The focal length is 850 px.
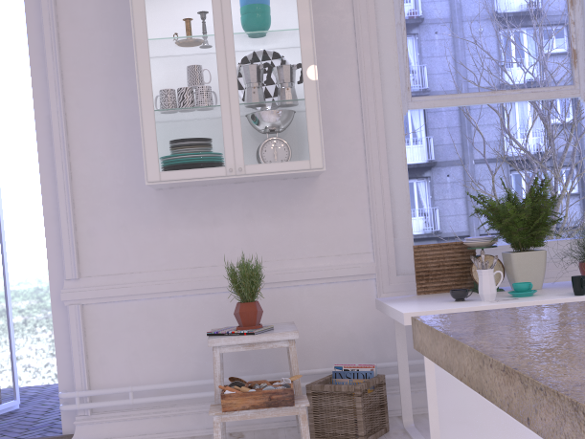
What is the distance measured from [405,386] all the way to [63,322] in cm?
173

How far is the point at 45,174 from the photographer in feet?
14.0

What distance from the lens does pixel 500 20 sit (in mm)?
4501

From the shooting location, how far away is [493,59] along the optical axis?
450 cm

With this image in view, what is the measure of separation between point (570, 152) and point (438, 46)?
3.75 metres

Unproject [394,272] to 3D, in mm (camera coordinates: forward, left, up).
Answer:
(4304, -521, -268)

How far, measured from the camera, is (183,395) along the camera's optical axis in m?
4.17

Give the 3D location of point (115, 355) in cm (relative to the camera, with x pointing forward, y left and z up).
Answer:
(422, 88, -68)

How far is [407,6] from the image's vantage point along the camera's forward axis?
14.7 ft

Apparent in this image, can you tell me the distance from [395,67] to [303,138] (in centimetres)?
78

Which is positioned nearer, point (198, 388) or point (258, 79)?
point (258, 79)

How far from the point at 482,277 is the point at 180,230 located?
5.14 ft

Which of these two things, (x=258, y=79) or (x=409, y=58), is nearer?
(x=258, y=79)

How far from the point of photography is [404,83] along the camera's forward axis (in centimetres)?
446

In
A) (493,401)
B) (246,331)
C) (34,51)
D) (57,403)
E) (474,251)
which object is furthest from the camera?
(57,403)

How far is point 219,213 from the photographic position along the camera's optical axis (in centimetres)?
426

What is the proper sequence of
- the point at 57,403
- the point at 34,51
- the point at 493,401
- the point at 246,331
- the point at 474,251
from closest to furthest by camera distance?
the point at 493,401, the point at 246,331, the point at 474,251, the point at 34,51, the point at 57,403

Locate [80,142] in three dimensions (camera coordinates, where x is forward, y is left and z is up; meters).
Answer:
(4.23, 1.05, 0.38)

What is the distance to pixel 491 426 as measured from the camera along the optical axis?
2.64ft

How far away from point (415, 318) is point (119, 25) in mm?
3435

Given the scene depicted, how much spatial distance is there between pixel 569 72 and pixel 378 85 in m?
1.06

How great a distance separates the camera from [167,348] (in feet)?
13.9

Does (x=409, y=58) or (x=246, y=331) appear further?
(x=409, y=58)
